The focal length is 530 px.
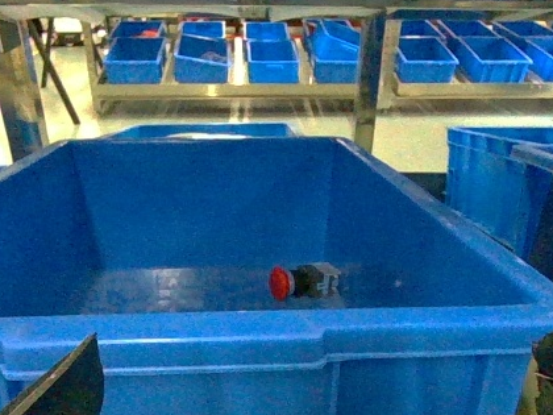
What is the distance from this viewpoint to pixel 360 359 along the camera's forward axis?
214 millimetres

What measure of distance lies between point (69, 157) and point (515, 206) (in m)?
0.639

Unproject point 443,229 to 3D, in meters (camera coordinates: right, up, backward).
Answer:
(0.105, -0.015, -0.341)

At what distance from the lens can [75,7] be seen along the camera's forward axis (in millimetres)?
751

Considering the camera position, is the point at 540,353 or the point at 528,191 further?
the point at 528,191

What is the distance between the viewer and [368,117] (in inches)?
40.86

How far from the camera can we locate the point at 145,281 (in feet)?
2.158

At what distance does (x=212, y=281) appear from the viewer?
0.658 m

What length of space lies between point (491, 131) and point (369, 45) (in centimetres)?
31.3

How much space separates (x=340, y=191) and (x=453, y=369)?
415 millimetres

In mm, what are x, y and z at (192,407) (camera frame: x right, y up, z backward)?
(-34, -81, -210)

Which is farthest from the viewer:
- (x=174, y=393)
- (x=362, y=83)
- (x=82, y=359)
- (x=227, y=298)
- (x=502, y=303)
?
(x=362, y=83)

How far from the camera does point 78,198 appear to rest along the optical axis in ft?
2.124

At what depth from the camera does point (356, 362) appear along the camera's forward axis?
0.215 meters

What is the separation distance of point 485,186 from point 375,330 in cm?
79.6

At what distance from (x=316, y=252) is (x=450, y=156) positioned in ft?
1.634

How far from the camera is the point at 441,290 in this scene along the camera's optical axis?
1.104 ft

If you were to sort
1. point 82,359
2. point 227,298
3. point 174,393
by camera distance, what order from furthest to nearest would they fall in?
point 227,298 → point 174,393 → point 82,359

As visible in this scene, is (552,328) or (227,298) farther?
(227,298)

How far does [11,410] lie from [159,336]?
0.115 metres

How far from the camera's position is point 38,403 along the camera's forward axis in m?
0.079

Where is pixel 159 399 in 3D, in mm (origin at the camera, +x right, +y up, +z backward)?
(-47, -77, -208)

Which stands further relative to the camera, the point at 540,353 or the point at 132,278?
the point at 132,278
